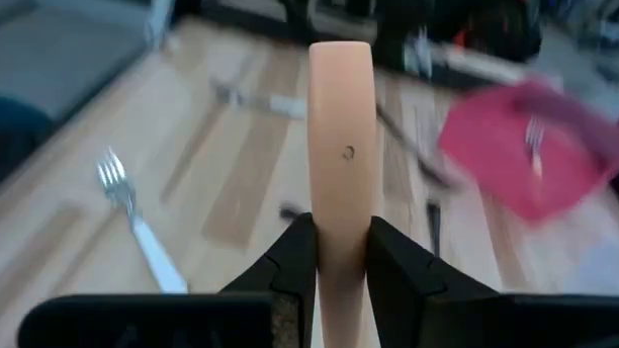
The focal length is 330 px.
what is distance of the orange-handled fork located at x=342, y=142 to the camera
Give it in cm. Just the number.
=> 8.5
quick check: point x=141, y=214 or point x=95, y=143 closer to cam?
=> point x=141, y=214
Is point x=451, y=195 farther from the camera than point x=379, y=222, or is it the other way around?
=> point x=451, y=195
